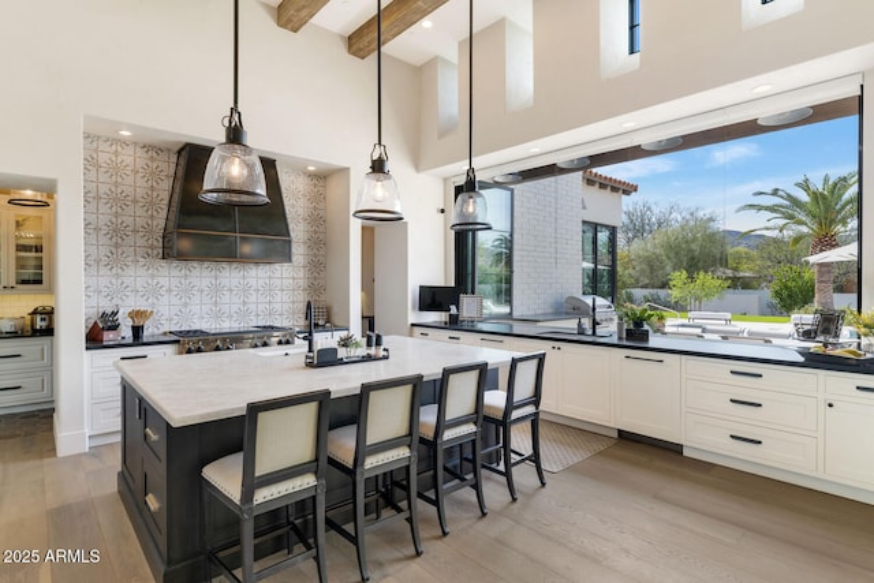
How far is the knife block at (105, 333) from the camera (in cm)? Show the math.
Edge pixels: (86, 333), (120, 333)
Real size ~ 31.5 cm
Apparent size = 120 - 86 = 34 px
Focal length ~ 450 px
Distance = focal length * real size / apparent size = 450 * 31.5 / 34 = 416.9 cm
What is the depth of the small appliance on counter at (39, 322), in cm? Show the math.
Edge pixels: (41, 305), (41, 335)
Real size ~ 31.2 cm
Apparent size = 335 - 305 = 30 px
Distance = focal length * real size / apparent size = 450 * 31.2 / 30 = 468.0 cm
